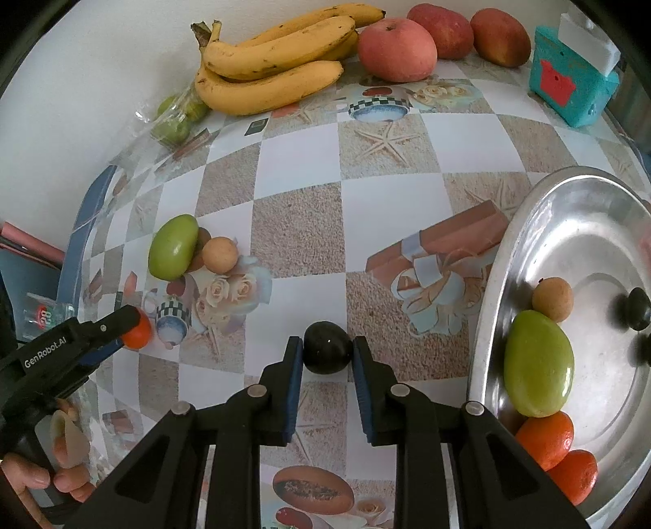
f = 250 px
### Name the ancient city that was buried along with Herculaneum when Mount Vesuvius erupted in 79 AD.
Pompeii was buried along with Herculaneum in that eruption.

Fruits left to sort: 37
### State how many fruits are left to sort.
There are 37 fruits left to sort.

### Find the depth of the dark round fruit at (327, 353). Don't use digits.
Eleven centimetres.

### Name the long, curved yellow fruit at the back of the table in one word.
Bananas

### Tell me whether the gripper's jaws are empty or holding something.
The jaws are closed around a small, dark round object.

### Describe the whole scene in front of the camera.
A black gripper reaches over a table covered with a checkered, printed cloth. A shiny metal dish on the right holds several small fruit-like items, and a few more lie on the cloth to the left. Bananas, larger reddish fruits and a turquoise container sit along the back.

### Who's farther from the camera here, point (418, 313) or the metal plate at (529, 227)?
Point (418, 313).

